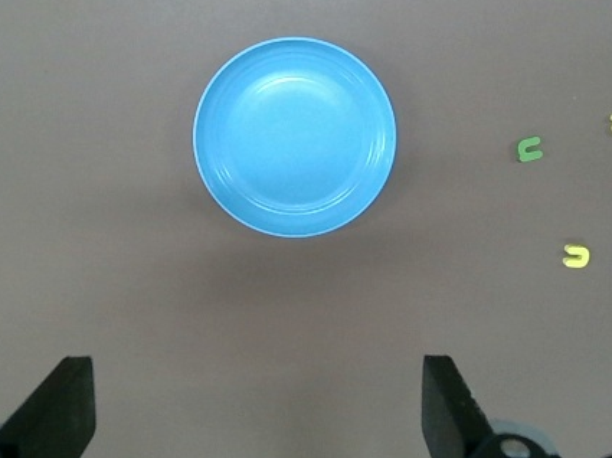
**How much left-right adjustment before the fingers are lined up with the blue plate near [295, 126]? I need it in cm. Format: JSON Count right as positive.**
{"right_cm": 1.0}

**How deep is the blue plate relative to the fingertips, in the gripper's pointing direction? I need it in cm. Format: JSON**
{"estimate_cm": 40.4}

